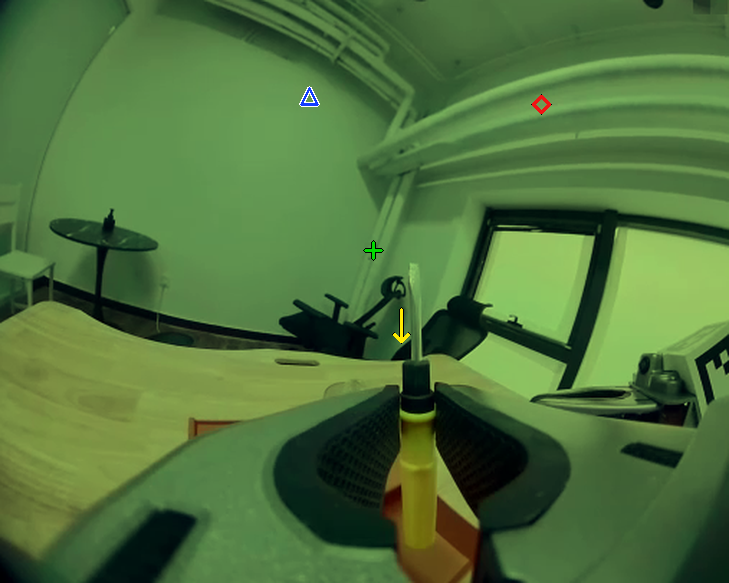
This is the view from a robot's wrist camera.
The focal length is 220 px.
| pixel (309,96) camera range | 1.66 metres. |
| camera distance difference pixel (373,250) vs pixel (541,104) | 1.31 metres. |
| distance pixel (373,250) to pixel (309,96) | 1.64 metres. |
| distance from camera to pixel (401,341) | 1.69 metres. |
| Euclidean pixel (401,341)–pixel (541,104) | 1.81 metres. |
